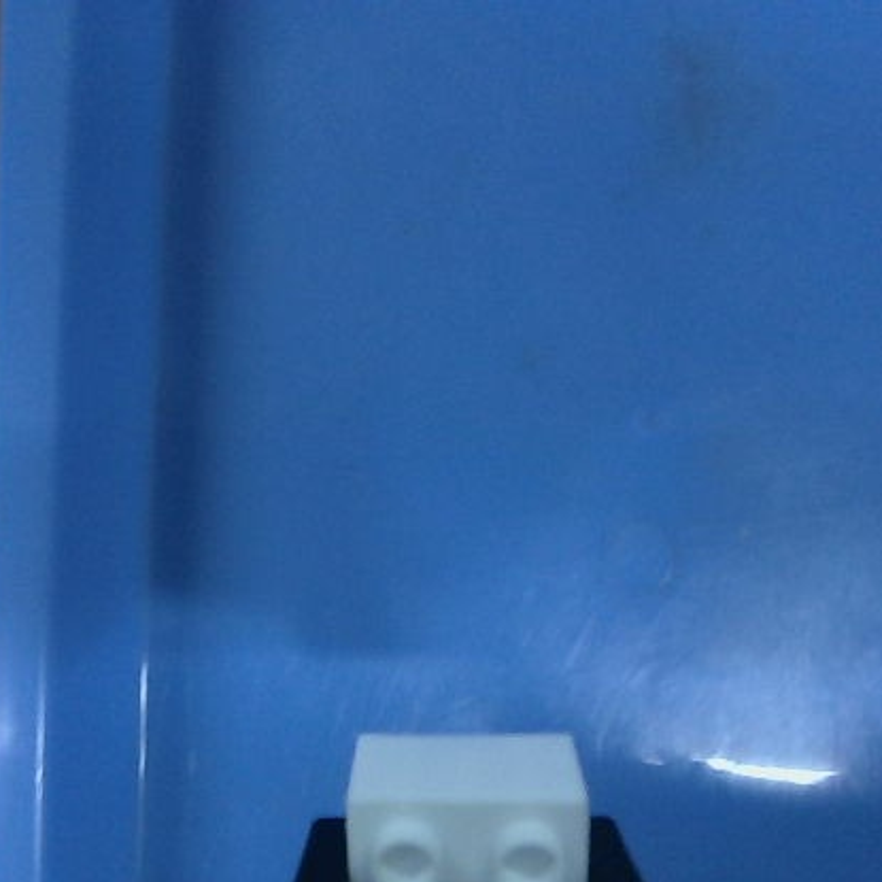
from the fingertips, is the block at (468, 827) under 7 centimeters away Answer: yes
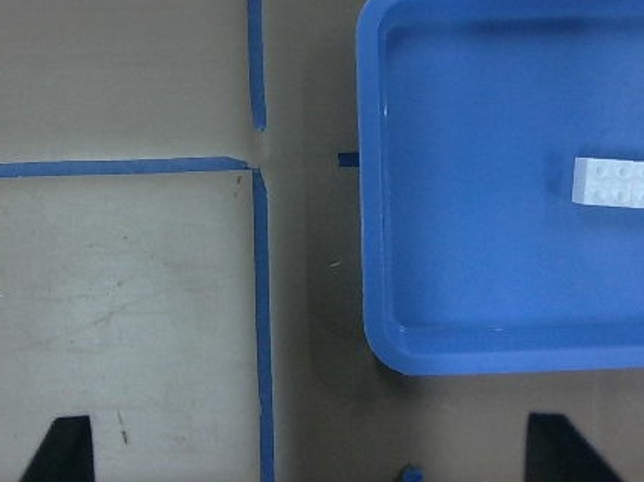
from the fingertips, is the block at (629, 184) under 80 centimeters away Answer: yes
